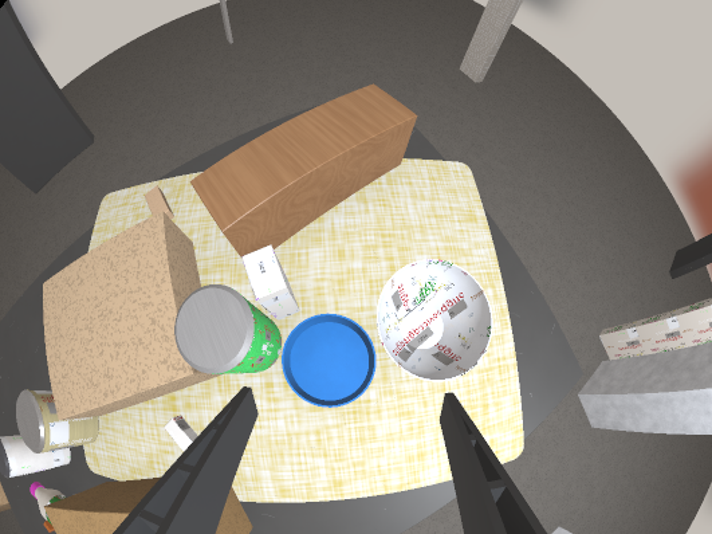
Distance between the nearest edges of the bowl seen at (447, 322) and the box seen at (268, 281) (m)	0.08
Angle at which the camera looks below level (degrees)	70
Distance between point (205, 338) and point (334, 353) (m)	0.15
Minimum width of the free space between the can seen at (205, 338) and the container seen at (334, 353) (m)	0.01
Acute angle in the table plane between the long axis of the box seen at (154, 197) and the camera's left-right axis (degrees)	50
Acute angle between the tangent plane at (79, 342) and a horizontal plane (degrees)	0
